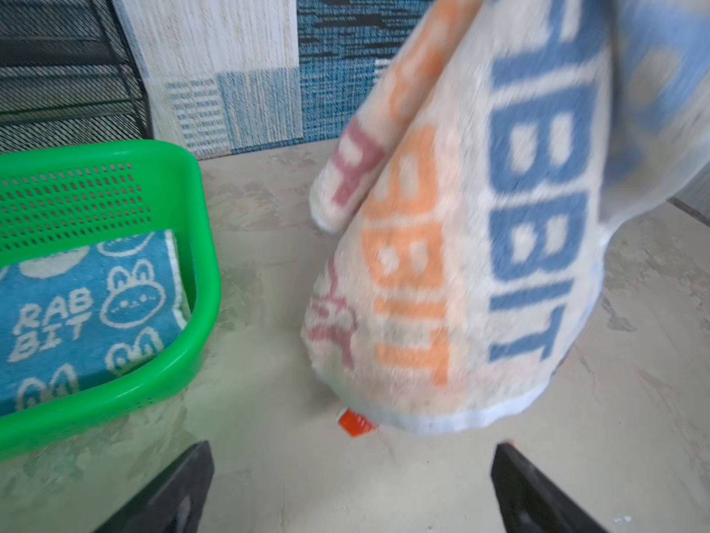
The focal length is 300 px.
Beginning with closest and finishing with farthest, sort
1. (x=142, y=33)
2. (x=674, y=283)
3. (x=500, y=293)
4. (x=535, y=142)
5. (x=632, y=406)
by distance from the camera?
(x=535, y=142)
(x=500, y=293)
(x=632, y=406)
(x=142, y=33)
(x=674, y=283)

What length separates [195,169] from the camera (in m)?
0.289

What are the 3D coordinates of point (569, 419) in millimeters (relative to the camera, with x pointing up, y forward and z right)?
(-130, 276, 195)

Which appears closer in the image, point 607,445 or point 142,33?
point 607,445

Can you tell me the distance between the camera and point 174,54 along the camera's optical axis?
39.5cm

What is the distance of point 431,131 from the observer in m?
0.116

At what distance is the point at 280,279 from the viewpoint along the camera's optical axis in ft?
1.113

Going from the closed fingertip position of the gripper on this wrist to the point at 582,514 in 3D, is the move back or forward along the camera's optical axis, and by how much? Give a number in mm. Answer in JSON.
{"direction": "back", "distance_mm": 32}

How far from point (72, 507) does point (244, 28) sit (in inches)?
20.14

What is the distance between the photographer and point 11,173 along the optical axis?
0.275m

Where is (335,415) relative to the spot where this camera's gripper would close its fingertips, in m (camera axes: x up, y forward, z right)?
(-0.071, 0.164, -0.015)

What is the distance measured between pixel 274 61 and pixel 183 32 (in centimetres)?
12.3

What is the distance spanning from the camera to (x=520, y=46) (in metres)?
0.100

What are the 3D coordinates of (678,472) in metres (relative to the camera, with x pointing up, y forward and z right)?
(-0.162, 0.259, 0.273)

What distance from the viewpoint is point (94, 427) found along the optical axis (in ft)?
0.777

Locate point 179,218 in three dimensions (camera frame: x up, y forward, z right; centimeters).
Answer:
(5.2, 34.3, -20.3)

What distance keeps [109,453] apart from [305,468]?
0.148 metres

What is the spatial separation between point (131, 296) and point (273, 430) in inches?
6.68

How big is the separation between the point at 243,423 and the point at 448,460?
170 millimetres

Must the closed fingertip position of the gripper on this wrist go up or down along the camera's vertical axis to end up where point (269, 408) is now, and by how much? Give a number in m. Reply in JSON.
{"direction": "down", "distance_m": 0.065}

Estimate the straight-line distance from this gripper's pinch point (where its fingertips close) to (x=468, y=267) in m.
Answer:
0.086

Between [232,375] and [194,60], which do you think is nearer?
[232,375]

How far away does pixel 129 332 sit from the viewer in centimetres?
24.5

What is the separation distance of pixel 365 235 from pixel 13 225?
38.8 cm

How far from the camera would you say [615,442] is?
0.880 feet

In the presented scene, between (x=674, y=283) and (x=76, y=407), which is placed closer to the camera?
(x=76, y=407)

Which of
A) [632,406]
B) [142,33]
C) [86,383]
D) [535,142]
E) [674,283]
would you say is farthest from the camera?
[674,283]
